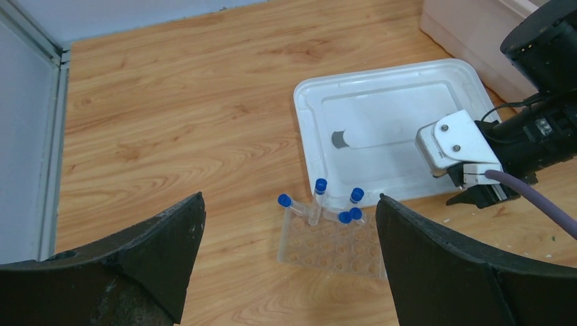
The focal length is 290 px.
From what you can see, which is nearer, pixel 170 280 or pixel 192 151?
pixel 170 280

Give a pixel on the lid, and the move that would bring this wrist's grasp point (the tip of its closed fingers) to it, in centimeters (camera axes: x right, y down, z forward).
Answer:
[381, 102], offset (14.1, -11.9, 32.0)

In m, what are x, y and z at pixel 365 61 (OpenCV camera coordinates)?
(0.123, -0.180, 0.505)

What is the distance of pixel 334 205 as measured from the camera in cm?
40.4

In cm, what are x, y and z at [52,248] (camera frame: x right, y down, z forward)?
(-33.0, 11.3, 39.6)

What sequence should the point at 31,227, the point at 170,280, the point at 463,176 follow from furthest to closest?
the point at 31,227 → the point at 463,176 → the point at 170,280

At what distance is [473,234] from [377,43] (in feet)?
1.142

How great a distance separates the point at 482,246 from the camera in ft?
0.284

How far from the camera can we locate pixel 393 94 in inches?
18.67

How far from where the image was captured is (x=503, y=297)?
2.37 inches

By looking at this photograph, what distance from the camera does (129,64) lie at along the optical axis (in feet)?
1.721

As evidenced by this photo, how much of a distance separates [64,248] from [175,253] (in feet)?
1.305

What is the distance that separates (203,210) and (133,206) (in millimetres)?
328

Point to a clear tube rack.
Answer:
(333, 246)

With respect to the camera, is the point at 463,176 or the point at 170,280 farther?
the point at 463,176

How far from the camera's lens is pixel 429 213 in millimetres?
394

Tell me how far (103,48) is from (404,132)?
559 millimetres

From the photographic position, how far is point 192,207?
12.8cm

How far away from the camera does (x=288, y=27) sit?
546 millimetres
